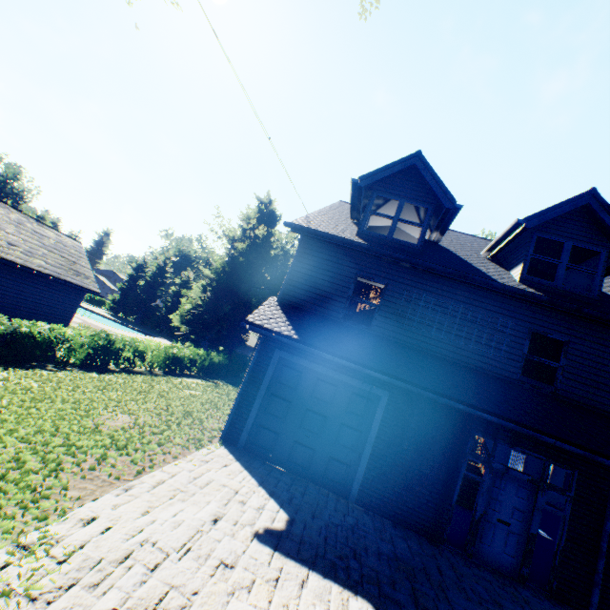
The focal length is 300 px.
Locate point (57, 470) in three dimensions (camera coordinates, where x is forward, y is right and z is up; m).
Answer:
(4.83, -3.92, -2.62)

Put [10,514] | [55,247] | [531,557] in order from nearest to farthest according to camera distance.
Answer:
[10,514]
[531,557]
[55,247]

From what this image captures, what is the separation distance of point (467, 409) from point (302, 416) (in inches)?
168

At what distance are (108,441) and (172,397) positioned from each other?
18.6ft

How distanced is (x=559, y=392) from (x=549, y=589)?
452 cm

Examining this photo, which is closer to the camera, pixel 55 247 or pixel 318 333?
pixel 318 333

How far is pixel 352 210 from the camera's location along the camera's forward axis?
11406 mm

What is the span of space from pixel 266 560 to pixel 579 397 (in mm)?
8495

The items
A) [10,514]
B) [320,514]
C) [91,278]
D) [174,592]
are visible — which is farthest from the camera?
[91,278]

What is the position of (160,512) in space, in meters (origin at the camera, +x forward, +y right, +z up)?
(4.66, -2.21, -3.17)

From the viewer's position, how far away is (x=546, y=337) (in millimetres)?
10539

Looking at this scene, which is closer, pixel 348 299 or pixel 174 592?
pixel 174 592

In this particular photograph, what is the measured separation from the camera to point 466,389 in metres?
7.52

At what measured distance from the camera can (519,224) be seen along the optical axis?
8797 millimetres

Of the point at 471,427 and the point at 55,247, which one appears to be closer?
the point at 471,427

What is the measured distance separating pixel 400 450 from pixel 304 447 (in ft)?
8.53

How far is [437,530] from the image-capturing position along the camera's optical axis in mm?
7609

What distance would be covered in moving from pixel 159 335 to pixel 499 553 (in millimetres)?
49925

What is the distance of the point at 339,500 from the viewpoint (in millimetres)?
7805

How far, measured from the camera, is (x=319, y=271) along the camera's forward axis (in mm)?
9688

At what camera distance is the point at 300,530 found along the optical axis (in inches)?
224

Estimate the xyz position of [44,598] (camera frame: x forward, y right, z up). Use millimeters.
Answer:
(2939, -2512, -2825)

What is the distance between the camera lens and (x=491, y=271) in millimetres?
9523
